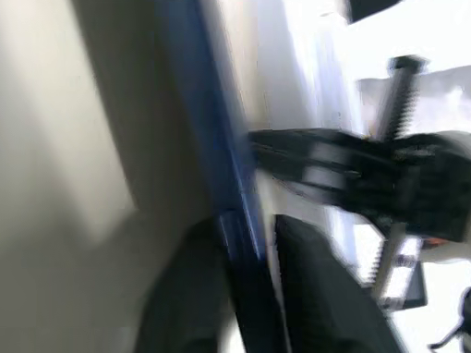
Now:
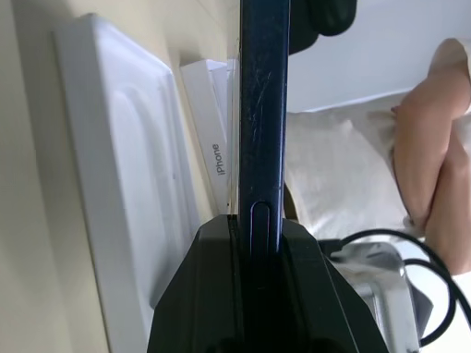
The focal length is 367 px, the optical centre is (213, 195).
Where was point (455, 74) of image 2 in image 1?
out of view
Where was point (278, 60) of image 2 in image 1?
moved
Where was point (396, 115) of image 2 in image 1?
out of view
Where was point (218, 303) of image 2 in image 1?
on the gripper
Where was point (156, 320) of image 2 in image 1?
on the gripper
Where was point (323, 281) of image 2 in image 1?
on the gripper
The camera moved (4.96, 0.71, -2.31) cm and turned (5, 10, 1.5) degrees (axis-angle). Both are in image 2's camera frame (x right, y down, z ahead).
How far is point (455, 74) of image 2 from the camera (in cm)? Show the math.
In image 1: out of view, so can't triangulate
Depth ≈ 83.7 cm
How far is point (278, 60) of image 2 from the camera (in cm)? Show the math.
In image 1: it moved, so can't triangulate
Depth ≈ 7.0 cm
